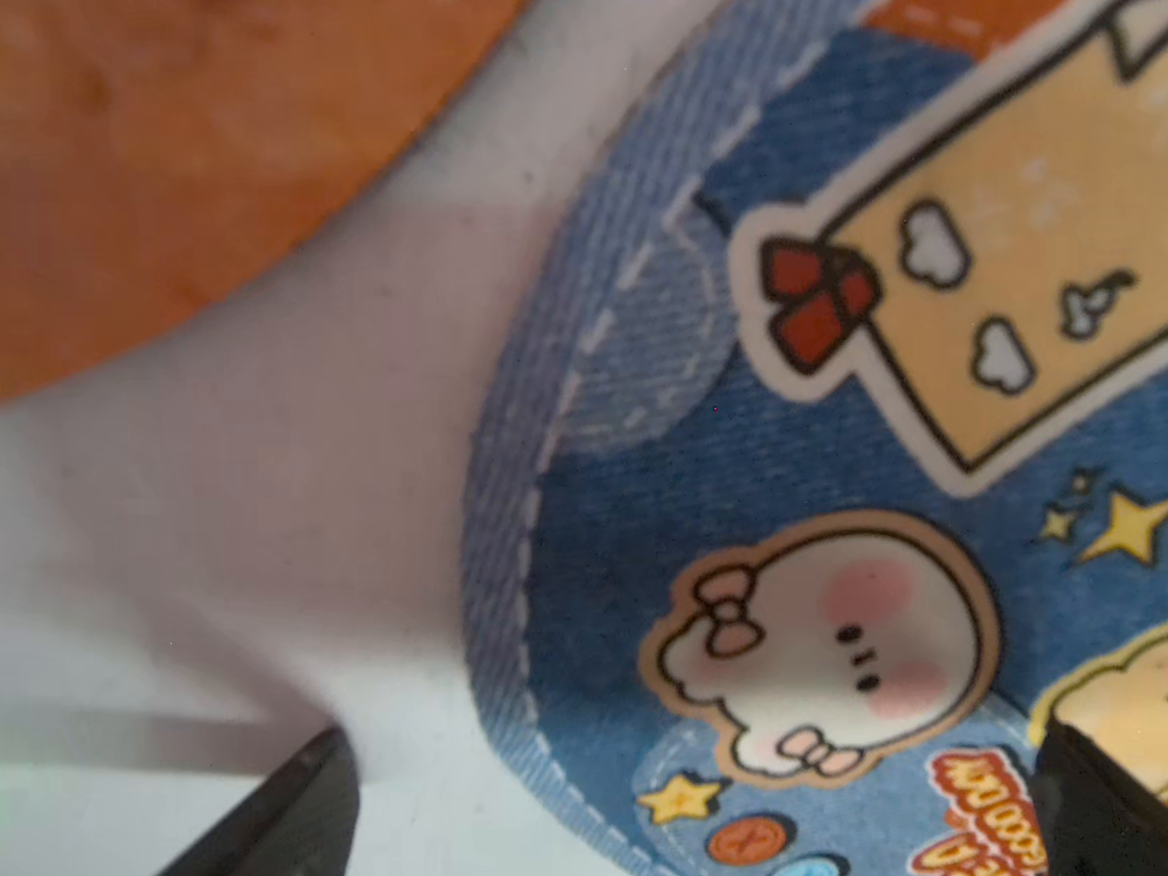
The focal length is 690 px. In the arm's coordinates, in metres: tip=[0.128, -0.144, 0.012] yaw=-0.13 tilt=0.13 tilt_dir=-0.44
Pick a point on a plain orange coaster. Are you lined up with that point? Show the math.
Plain orange coaster: at (73, 44)
Going straight down, the gripper lands at: (681, 752)
Offset right in the image ≈ -0.043 m
Offset up in the image ≈ 0.086 m
Image right, in the arm's axes = (cos(yaw), sin(yaw)) = (cos(-0.13), sin(-0.13)) = (0.992, -0.130)
Image up, in the arm's axes = (-sin(yaw), cos(yaw)) = (0.130, 0.992)
Move = offset right × image right + offset up × image up = -0.043 × (0.992, -0.130) + 0.086 × (0.130, 0.992) = (-0.031, 0.091) m
New position = tip + move = (0.128, -0.144) + (-0.031, 0.091) = (0.097, -0.053) m
Distance to move = √((-0.031)² + 0.091²) = 0.096 m
Lined up (within 0.02 m)? 0.096 ≥ 0.02, so no
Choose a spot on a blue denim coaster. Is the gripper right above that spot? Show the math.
Blue denim coaster: at (1085, 415)
Going straight down, the gripper lands at: (681, 752)
Offset right in the image ≈ 0.045 m
Offset up in the image ≈ 0.050 m
Image right, in the arm's axes = (cos(yaw), sin(yaw)) = (cos(-0.13), sin(-0.13)) = (0.992, -0.130)
Image up, in the arm's axes = (-sin(yaw), cos(yaw)) = (0.130, 0.992)
Move = offset right × image right + offset up × image up = 0.045 × (0.992, -0.130) + 0.050 × (0.130, 0.992) = (0.051, 0.044) m
New position = tip + move = (0.128, -0.144) + (0.051, 0.044) = (0.179, -0.100) m
Distance to move = √(0.051² + 0.044²) = 0.067 m
Lined up (within 0.02 m)? 0.067 ≥ 0.02, so no
